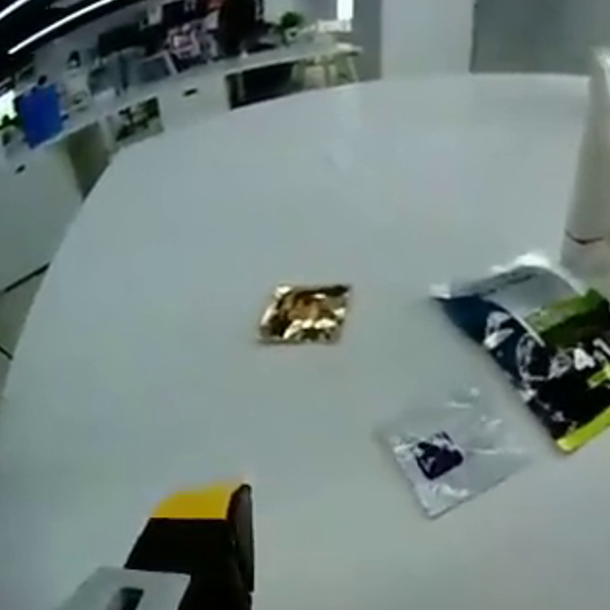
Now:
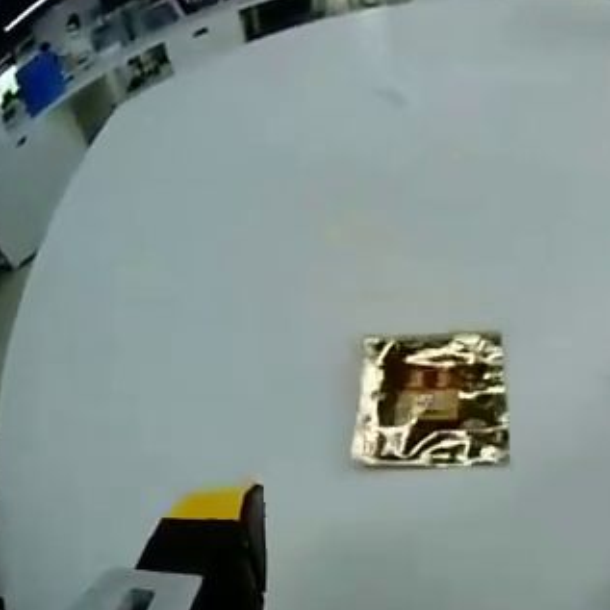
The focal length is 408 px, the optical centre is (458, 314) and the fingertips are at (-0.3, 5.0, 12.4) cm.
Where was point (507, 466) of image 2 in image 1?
[338, 343]
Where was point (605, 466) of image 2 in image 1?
[395, 347]
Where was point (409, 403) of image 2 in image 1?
[293, 315]
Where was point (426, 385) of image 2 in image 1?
[304, 306]
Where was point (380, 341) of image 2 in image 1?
[284, 287]
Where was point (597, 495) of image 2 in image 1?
[386, 360]
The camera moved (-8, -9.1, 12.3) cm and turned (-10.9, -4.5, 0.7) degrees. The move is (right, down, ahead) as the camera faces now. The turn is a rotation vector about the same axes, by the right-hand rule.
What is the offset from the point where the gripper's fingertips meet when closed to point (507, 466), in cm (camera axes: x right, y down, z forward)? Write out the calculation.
Match in image 1: (338, 343)
Lens distortion: small
With the camera's turn undone = (338, 343) rotated by (10.9, 4.5, -0.7) degrees = (372, 267)
Disparity in y = 267 − 466 = -199 px
Pixels from centre = 267 − 314 = -47 px
Depth = (focal length × move down − pixels from centre × move ahead) ÷ disparity = (408 × (-9.1) − (-47) × 12.3) ÷ (-199) = (-3712.8 − (-578.1)) ÷ (-199) = -3134.7 ÷ (-199) = 15.8 cm
Right of the camera ≈ 2.0 cm
Down from the camera ≈ 6.2 cm
From the fingertips = (right, down, depth) − fingertips = (2.0, 6.2, 15.8) − (-0.3, 5.0, 12.4) = (2.3, 1.2, 3.4) cm
If I closed now, would that point be between the fingertips? no
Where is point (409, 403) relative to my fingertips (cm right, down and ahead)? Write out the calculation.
Match in image 1: (293, 315)
Lens distortion: small
With the camera's turn undone = (293, 315) rotated by (10.9, 4.5, -0.7) degrees = (326, 239)
Disparity in y = 239 − 403 = -164 px
Pixels from centre = 239 − 314 = -75 px
Depth = (focal length × move down − pixels from centre × move ahead) ÷ disparity = (408 × (-9.1) − (-75) × 12.3) ÷ (-164) = (-3712.8 − (-922.5)) ÷ (-164) = -2790.3 ÷ (-164) = 17.0 cm
Right of the camera = (x − centre x) × depth ÷ focal length = (409 − 458) × 17.0 ÷ 408 = -2.0 cm
Down from the camera = (y − centre y) × depth ÷ focal length = (403 − 314) × 17.0 ÷ 408 = 3.7 cm
From the fingertips = (right, down, depth) − fingertips = (-2.0, 3.7, 17.0) − (-0.3, 5.0, 12.4) = (-1.7, -1.3, 4.6) cm
If I closed now, would that point be between the fingertips? no
